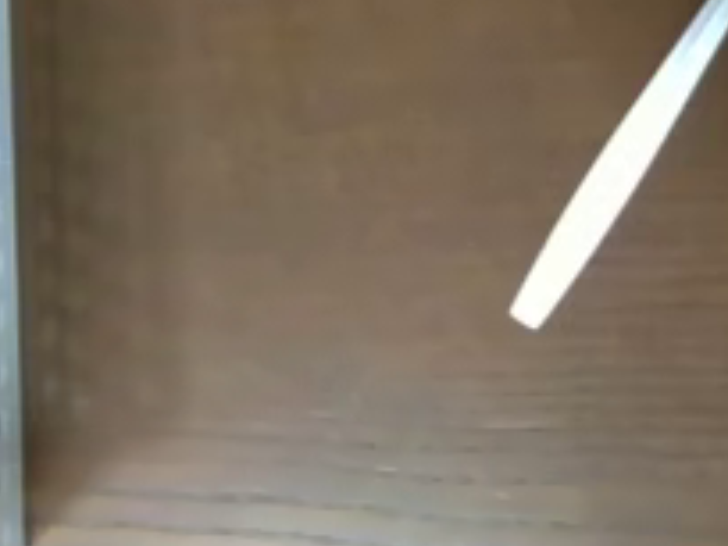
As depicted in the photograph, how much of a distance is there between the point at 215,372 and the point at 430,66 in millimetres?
96

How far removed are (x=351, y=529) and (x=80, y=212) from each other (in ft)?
0.354

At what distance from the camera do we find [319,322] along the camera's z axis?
0.301 m

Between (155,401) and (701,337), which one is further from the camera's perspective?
(155,401)

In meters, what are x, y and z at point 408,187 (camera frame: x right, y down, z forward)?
(0.012, -0.022, 0.296)

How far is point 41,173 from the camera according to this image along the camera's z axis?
31.7 cm

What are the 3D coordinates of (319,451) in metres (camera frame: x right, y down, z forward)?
(-0.010, 0.045, 0.301)

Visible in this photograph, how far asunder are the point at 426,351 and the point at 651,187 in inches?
2.76

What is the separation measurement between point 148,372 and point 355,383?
2.12 inches

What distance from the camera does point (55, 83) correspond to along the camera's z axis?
1.037ft

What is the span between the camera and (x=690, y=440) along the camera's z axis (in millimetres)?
281

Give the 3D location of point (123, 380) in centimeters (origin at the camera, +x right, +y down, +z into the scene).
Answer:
(-6.0, 2.7, 31.1)

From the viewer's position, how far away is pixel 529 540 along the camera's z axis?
289 mm

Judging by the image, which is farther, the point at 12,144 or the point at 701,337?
the point at 12,144

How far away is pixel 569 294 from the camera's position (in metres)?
0.288

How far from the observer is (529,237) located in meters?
0.290

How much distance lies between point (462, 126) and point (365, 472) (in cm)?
9.1

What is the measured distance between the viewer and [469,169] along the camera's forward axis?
0.962ft

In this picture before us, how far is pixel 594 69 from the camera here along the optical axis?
287 mm

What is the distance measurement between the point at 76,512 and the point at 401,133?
0.127 metres
